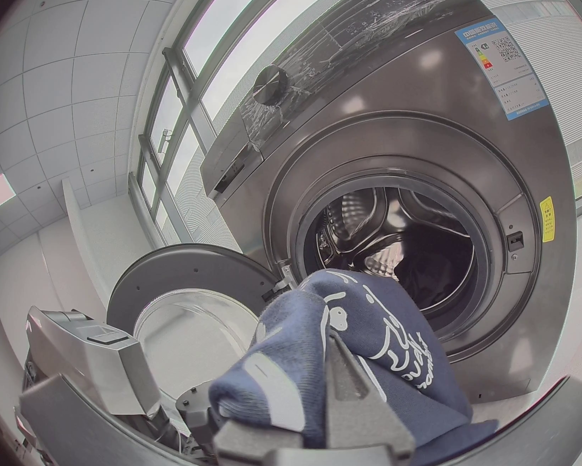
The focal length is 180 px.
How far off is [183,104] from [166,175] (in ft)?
4.009

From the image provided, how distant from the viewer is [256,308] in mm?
347

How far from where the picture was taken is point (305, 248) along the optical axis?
0.331m

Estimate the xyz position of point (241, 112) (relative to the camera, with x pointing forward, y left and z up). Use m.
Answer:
(0.294, 0.093, 0.216)

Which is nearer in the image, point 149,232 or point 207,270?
point 207,270

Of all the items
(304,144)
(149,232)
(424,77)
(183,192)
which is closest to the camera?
(424,77)

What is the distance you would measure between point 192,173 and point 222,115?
2.651 ft

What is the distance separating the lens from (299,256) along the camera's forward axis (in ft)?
1.133

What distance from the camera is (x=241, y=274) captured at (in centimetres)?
34.9

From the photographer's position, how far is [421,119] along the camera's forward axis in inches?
5.92

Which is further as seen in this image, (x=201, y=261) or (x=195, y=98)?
(x=195, y=98)

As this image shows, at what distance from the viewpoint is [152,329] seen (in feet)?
0.967

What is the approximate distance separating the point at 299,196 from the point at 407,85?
21.5cm

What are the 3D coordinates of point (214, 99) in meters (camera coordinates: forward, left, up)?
(1.313, 0.675, 1.124)

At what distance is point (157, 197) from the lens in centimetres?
280.7

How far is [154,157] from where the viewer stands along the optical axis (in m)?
2.377

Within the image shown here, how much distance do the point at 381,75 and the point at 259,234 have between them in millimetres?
345
